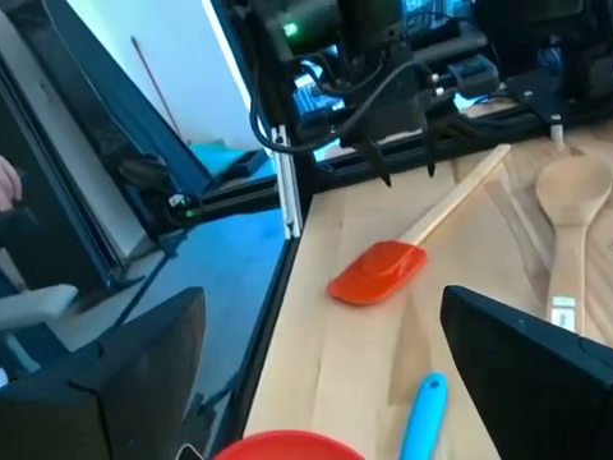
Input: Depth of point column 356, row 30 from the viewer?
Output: That's 13.2 in.
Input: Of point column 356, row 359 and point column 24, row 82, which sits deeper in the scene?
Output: Probably point column 24, row 82.
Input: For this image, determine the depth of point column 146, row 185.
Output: Looks like 24.7 in.
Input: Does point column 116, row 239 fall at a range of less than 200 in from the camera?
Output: yes
